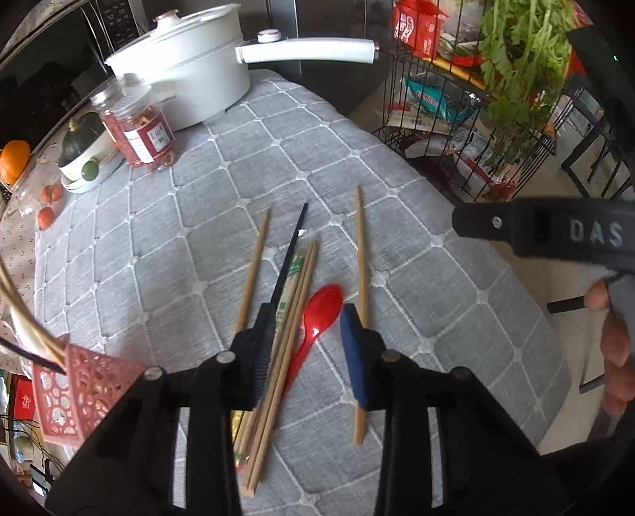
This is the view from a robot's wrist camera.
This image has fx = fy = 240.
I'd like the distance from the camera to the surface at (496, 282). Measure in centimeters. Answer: about 17.9 centimeters
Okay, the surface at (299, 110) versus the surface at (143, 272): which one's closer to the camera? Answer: the surface at (143, 272)
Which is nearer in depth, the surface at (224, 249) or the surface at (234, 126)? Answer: the surface at (224, 249)
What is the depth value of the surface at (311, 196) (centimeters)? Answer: about 24.5 centimeters
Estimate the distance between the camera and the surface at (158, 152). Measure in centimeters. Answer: about 25.6 centimeters
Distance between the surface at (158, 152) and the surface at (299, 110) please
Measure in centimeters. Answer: about 20.9 centimeters
